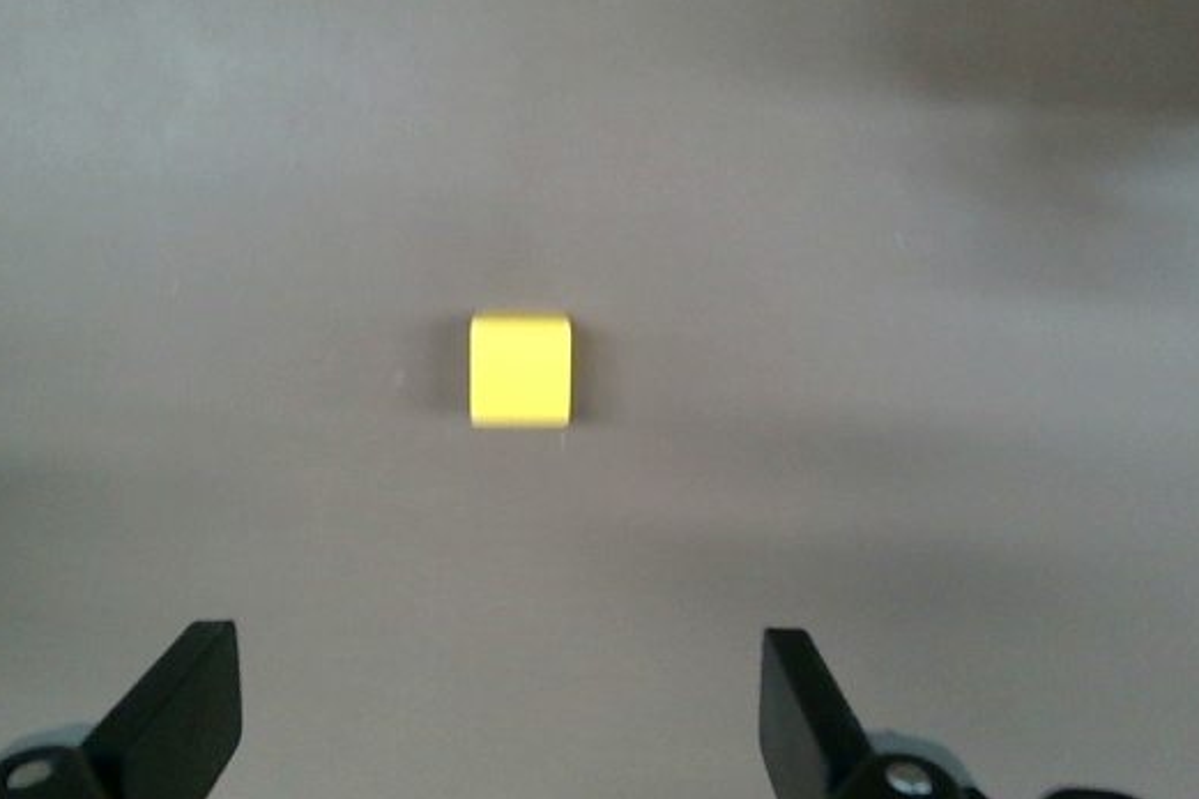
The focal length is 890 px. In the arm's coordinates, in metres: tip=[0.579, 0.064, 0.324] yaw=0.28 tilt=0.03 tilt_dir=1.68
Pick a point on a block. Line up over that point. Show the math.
Block: at (518, 351)
Spot straight below the gripper: (537, 395)
Offset right in the picture ≈ -0.009 m
Offset up in the picture ≈ 0.022 m
Picture right, in the arm's axes = (cos(yaw), sin(yaw)) = (cos(0.28), sin(0.28)) = (0.961, 0.276)
Picture up, in the arm's axes = (-sin(yaw), cos(yaw)) = (-0.276, 0.961)
Move = offset right × picture right + offset up × picture up = -0.009 × (0.961, 0.276) + 0.022 × (-0.276, 0.961) = (-0.015, 0.019) m
Goal = tip + move = (0.579, 0.064) + (-0.015, 0.019) = (0.564, 0.083) m
Length of the move = √((-0.015)² + 0.019²) = 0.024 m
Lined up already (within 0.02 m)? 0.024 ≥ 0.02, so no
